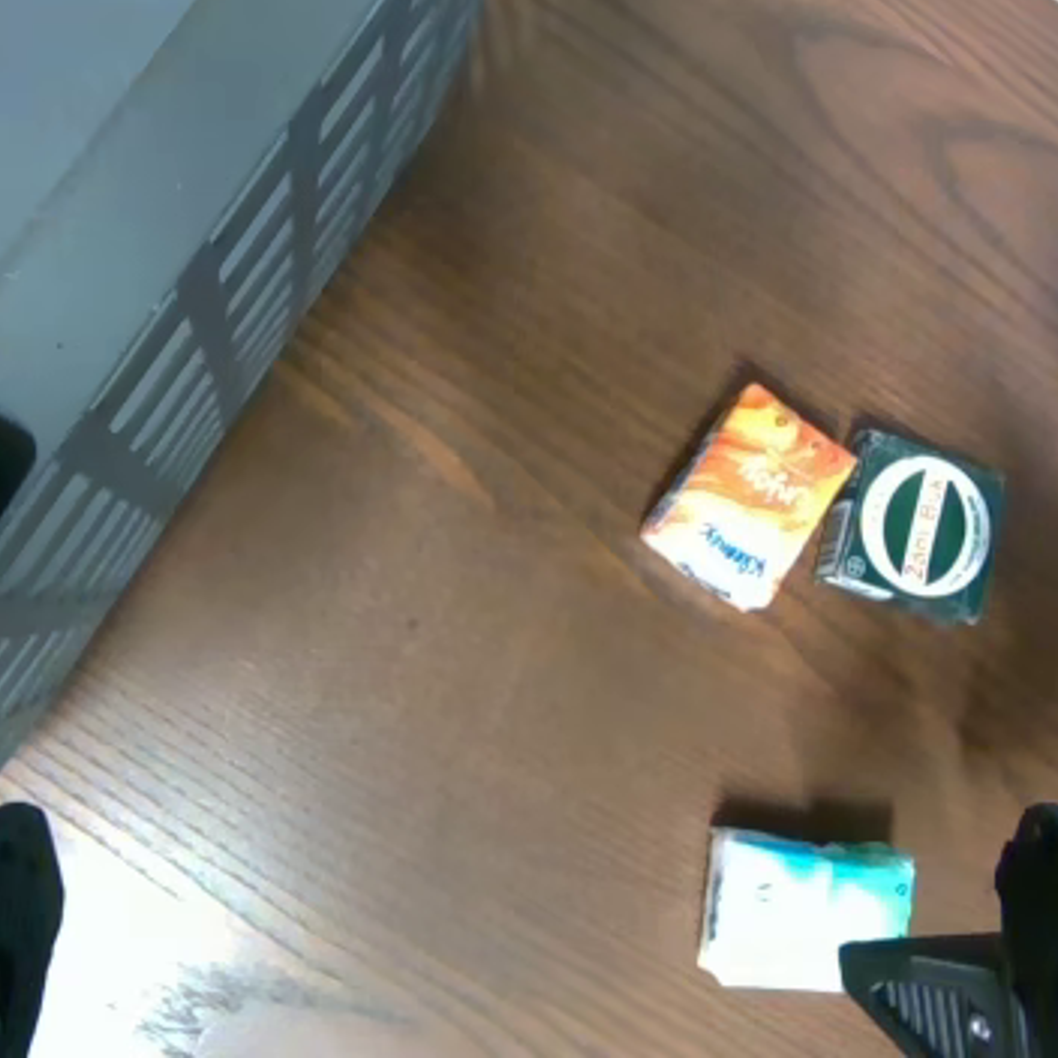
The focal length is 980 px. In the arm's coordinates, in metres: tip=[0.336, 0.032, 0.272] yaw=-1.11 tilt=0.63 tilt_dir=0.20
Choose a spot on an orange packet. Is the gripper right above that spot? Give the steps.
Orange packet: pixel (737, 515)
Spot straight below the gripper: (376, 719)
Gap right in the image ≈ 0.130 m
Gap up in the image ≈ 0.078 m
Image right, in the arm's axes = (cos(yaw), sin(yaw)) = (cos(-1.11), sin(-1.11)) = (0.445, -0.896)
Image up, in the arm's axes = (-sin(yaw), cos(yaw)) = (0.896, 0.445)
Move = gap right × image right + gap up × image up = 0.130 × (0.445, -0.896) + 0.078 × (0.896, 0.445) = (0.128, -0.082) m
New position = tip + move = (0.336, 0.032) + (0.128, -0.082) = (0.464, -0.050) m
Distance to move = √(0.128² + (-0.082)²) = 0.152 m
Lined up (within 0.02 m)? 0.152 ≥ 0.02, so no
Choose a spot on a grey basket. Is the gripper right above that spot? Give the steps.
Grey basket: pixel (217, 157)
Spot straight below the gripper: (376, 719)
Gap right in the image ≈ -0.043 m
Gap up in the image ≈ 0.112 m
Image right, in the arm's axes = (cos(yaw), sin(yaw)) = (cos(-1.11), sin(-1.11)) = (0.445, -0.896)
Image up, in the arm's axes = (-sin(yaw), cos(yaw)) = (0.896, 0.445)
Move = gap right × image right + gap up × image up = -0.043 × (0.445, -0.896) + 0.112 × (0.896, 0.445) = (0.081, 0.088) m
New position = tip + move = (0.336, 0.032) + (0.081, 0.088) = (0.417, 0.120) m
Distance to move = √(0.081² + 0.088²) = 0.120 m
Lined up (within 0.02 m)? 0.120 ≥ 0.02, so no
